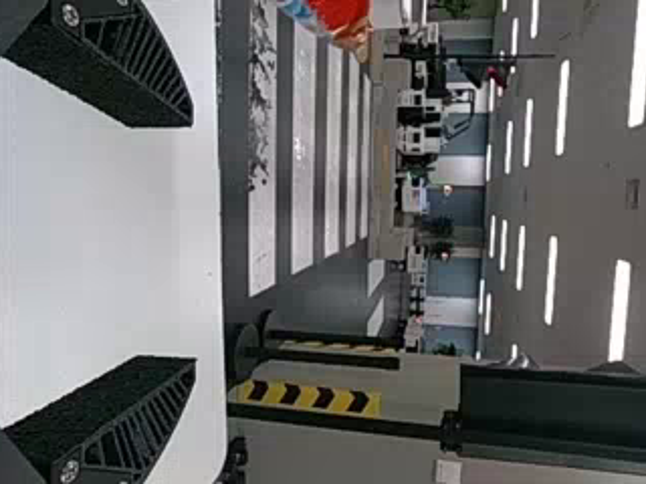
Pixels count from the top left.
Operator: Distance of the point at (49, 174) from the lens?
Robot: about 1.3 ft
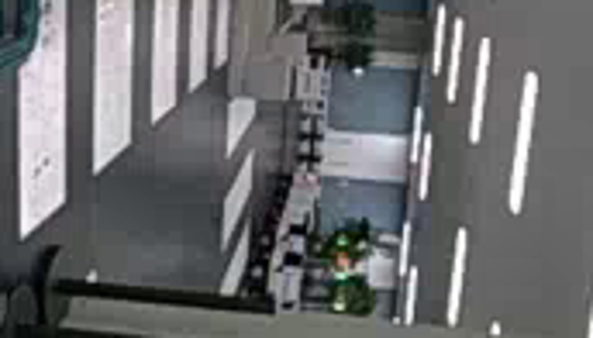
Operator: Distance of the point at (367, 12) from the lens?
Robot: about 39.0 ft
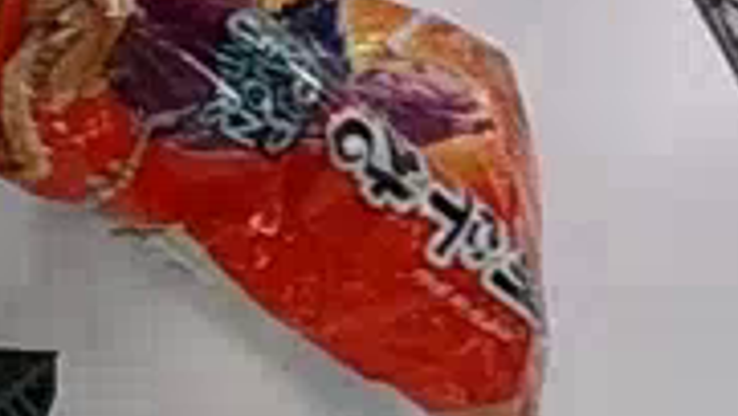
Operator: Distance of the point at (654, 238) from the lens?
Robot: about 1.4 ft
